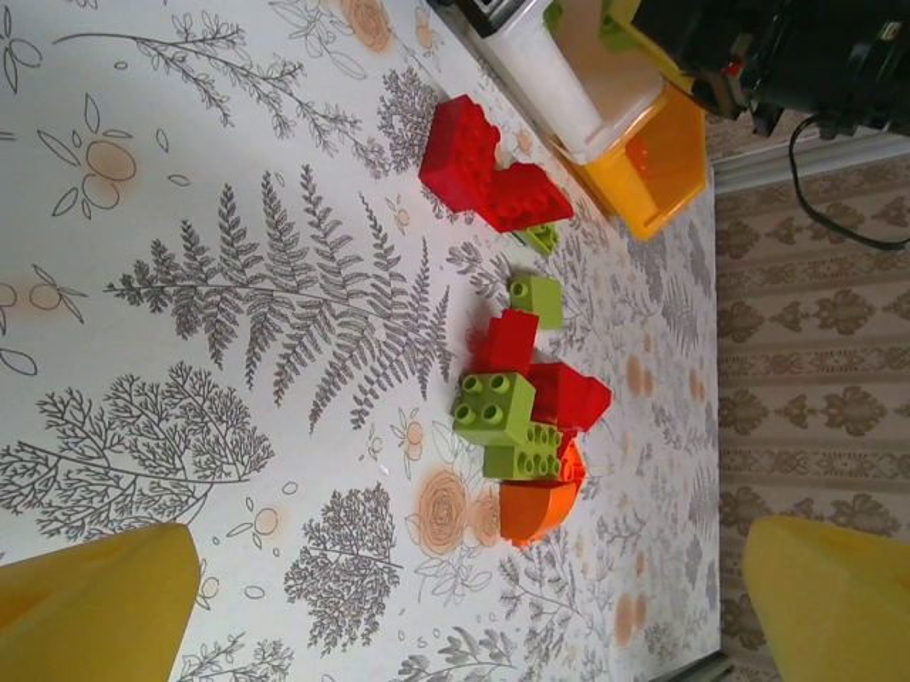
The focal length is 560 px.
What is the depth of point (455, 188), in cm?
27.2
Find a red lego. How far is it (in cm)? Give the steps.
Pixel: (459, 157)
Opposite edges: (447, 207), (475, 104)
Size in pixels = √((475 - 447)² + (207 - 104)²) = 107 px
Real size ≈ 5.2 cm
Depth = focal length × real size / size in pixels = 560 × 5.2 / 107 = 27.2 cm
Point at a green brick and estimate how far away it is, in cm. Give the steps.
Pixel: (491, 412)
Opposite edges: (454, 409), (531, 409)
Size in pixels = 531 - 454 = 77 px
Real size ≈ 3.8 cm
Depth = focal length × real size / size in pixels = 560 × 3.8 / 77 = 27.6 cm
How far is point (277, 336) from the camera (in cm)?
19.8
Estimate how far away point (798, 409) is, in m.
0.766
